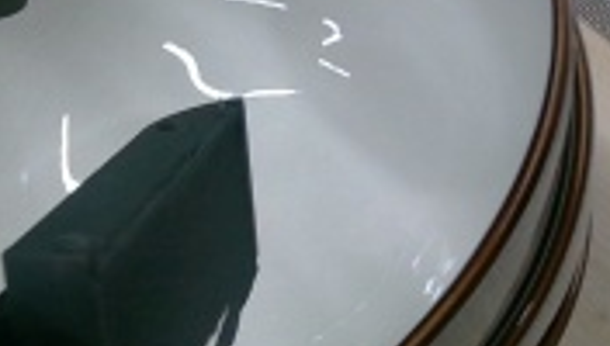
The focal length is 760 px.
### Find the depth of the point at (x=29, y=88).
About 16.1 cm

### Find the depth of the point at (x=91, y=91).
About 16.5 cm

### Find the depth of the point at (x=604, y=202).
About 20.0 cm

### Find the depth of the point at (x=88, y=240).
About 6.8 cm

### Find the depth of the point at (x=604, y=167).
About 20.5 cm

